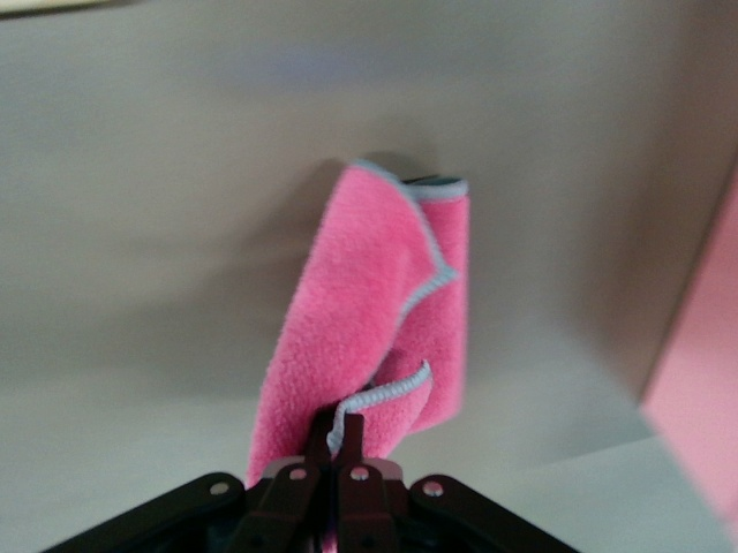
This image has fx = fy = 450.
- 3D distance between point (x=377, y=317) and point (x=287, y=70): 10 cm
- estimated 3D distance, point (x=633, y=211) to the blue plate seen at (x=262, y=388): not found
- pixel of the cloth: (x=359, y=311)
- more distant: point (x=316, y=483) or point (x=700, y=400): point (x=700, y=400)
